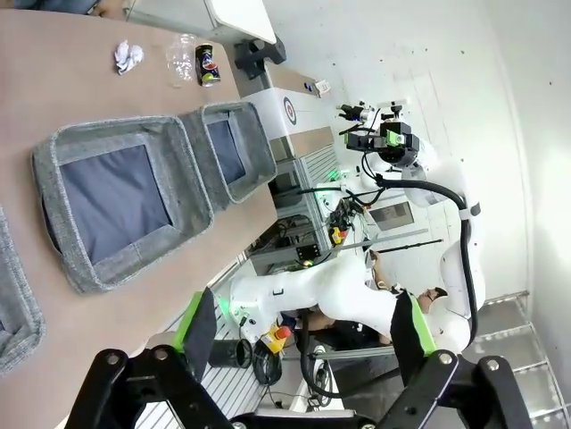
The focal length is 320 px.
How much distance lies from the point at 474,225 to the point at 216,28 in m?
1.150

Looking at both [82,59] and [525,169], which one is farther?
[525,169]

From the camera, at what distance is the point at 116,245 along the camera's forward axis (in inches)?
18.30

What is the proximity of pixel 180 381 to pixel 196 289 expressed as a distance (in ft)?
1.895

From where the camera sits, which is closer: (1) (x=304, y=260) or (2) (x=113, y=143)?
(2) (x=113, y=143)

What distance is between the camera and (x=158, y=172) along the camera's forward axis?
57.9cm

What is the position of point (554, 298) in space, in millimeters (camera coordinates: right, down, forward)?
(2895, 871, 2601)

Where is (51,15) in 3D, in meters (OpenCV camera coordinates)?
(-0.411, -0.349, 0.364)

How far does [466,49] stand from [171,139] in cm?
360.3

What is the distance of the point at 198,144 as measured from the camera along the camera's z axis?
0.634m

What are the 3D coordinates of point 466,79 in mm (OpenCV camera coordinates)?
(1963, -1532, 2995)

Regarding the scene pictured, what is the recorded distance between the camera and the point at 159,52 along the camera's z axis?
639 millimetres

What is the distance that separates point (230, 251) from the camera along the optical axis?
77.2 cm

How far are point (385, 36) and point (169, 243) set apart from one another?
356.9 centimetres

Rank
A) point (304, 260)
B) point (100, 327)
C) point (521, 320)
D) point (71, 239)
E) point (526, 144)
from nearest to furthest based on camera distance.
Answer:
point (71, 239), point (100, 327), point (304, 260), point (526, 144), point (521, 320)

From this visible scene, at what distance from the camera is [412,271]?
391.4 centimetres

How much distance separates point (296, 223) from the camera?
2.243 metres

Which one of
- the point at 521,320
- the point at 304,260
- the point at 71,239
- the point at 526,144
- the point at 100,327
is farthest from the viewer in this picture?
the point at 521,320

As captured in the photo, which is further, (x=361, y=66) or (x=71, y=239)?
(x=361, y=66)

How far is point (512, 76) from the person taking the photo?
8.650ft

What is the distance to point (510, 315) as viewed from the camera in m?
3.320

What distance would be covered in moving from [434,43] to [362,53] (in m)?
0.849

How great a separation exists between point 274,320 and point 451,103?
3.283m
